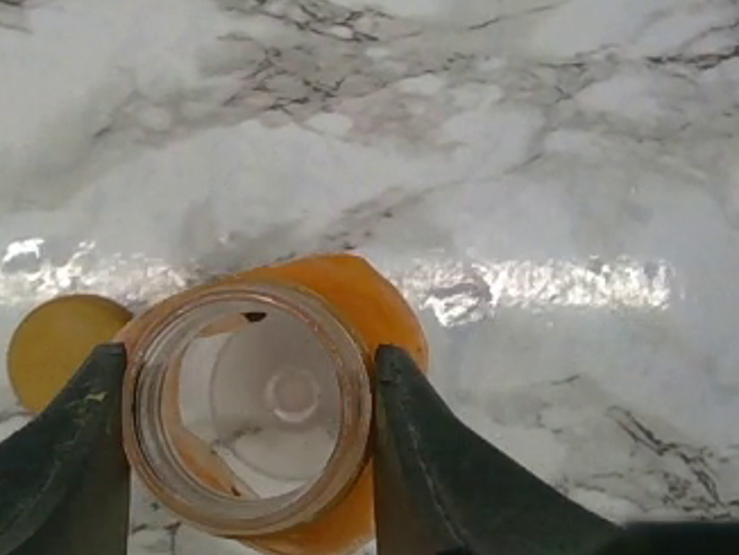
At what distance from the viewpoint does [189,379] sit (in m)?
0.150

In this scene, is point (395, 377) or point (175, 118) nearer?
point (395, 377)

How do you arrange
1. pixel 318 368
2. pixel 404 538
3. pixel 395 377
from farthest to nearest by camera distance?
pixel 318 368 → pixel 395 377 → pixel 404 538

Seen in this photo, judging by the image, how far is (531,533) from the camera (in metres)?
0.075

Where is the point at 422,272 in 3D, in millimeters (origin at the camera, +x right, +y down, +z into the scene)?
(16, -1, 273)

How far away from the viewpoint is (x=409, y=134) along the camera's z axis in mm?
274

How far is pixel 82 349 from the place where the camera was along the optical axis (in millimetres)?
256

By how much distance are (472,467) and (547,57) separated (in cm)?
20.6

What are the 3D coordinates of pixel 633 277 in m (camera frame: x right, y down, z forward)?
(0.079, 0.000, 0.276)

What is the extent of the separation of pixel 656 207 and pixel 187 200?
143 millimetres

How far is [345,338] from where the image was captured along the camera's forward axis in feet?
0.487

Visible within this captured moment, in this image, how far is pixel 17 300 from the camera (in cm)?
26.7

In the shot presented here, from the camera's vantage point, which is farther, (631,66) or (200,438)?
(631,66)

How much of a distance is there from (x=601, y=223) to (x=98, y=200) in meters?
0.154

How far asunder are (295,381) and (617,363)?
14.9 centimetres

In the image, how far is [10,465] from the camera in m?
0.092

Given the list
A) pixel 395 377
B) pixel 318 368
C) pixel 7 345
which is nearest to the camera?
pixel 395 377

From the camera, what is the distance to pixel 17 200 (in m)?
0.267

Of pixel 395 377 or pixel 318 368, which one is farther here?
pixel 318 368

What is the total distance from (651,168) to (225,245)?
132mm

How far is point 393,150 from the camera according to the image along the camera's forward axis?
273 millimetres

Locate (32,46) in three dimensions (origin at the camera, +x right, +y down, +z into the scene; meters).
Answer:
(-0.105, -0.072, 0.269)

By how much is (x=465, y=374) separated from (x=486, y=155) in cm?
6.7
